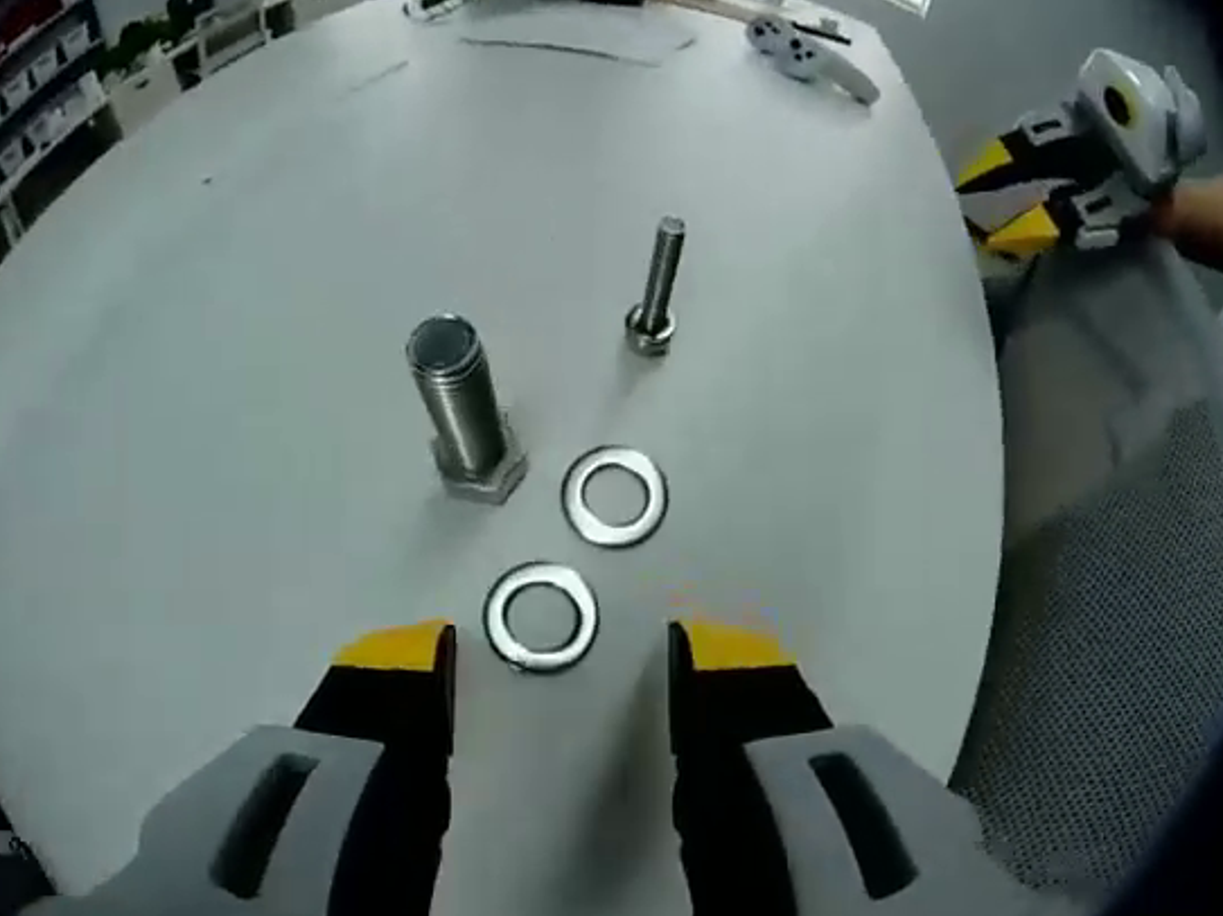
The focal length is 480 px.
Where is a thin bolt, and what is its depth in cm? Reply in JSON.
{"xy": [657, 287], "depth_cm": 16.3}
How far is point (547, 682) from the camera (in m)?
0.13
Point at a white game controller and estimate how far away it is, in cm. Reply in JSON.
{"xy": [808, 53], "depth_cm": 36.8}
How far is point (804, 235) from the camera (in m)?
0.23
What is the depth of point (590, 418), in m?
0.17
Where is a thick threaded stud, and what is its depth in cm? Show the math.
Position in the image: (459, 409)
Edge pixels: (431, 421), (495, 398)
Size in pixels = √((495 − 431)² + (421 − 398)²) = 68 px
True size ≈ 1.8 cm
Depth = focal length × true size / size in pixels = 480 × 1.8 / 68 = 12.7 cm
